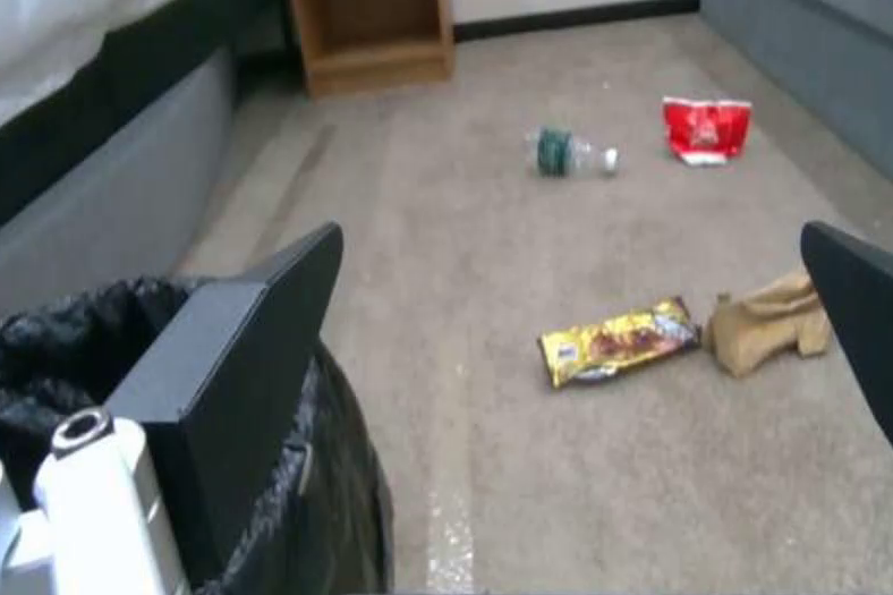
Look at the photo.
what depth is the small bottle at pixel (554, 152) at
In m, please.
1.041 metres.
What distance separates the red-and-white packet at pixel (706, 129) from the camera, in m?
1.049 metres.
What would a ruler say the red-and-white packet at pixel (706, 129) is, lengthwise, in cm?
14.6 centimetres.
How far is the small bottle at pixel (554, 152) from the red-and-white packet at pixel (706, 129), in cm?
28.9 centimetres.
